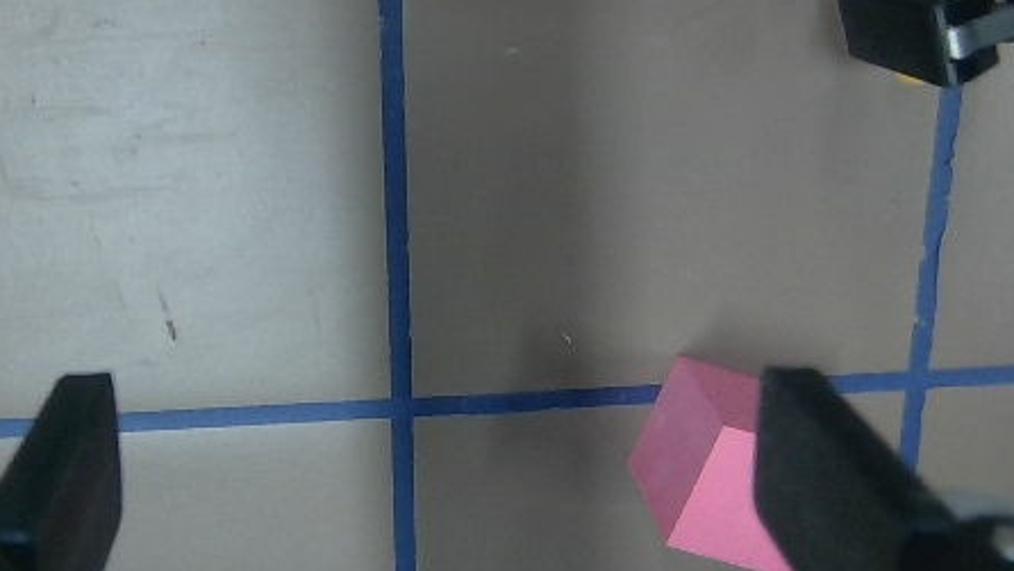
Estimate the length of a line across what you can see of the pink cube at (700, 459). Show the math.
Real size ≈ 8.5 cm
Edges: (682, 357), (718, 559)
Size in pixels = √((718 − 682)² + (559 − 357)²) = 205 px
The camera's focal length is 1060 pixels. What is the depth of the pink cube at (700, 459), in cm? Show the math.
Distance from the camera = focal length × real size / size in pixels = 1060 × 8.5 / 205 = 44.0 cm
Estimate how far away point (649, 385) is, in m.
0.487
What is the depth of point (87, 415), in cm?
13.0
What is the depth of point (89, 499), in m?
0.129
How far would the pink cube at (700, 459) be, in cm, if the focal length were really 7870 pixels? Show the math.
Distance from the camera = focal length × real size / size in pixels = 7870 × 8.5 / 205 = 326.3 cm
